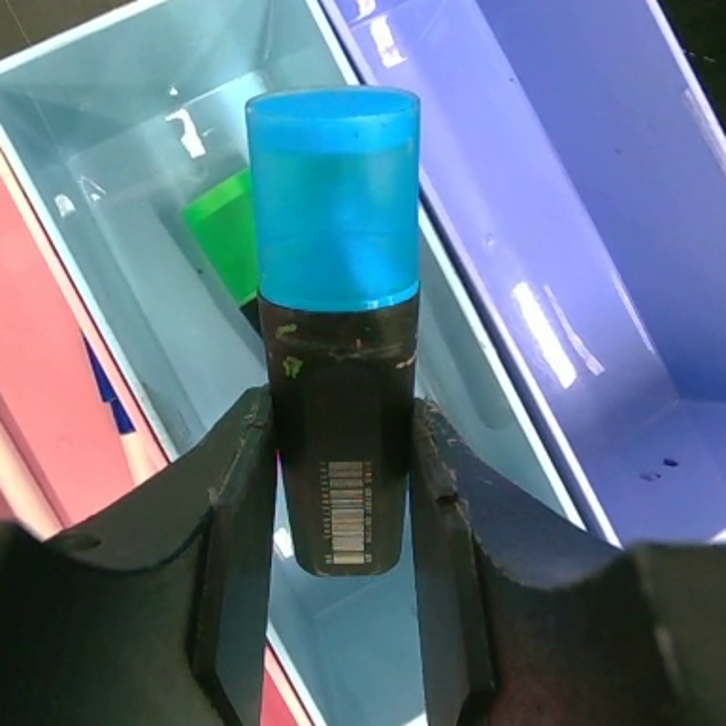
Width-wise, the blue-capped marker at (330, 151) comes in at 1.0 inches.
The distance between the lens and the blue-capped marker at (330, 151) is 4.1 inches.
